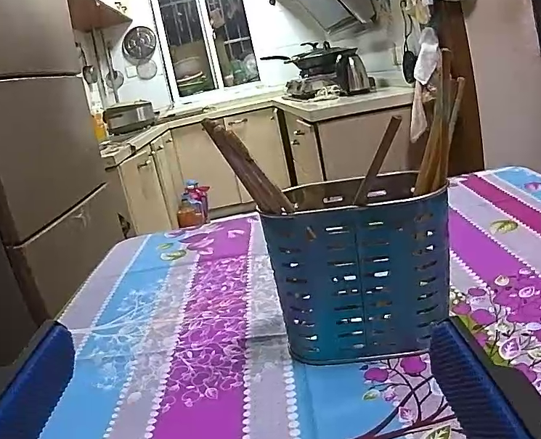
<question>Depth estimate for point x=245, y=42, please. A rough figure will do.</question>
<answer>Its depth is about 138 in.</answer>
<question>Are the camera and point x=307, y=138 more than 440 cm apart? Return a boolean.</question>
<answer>False</answer>
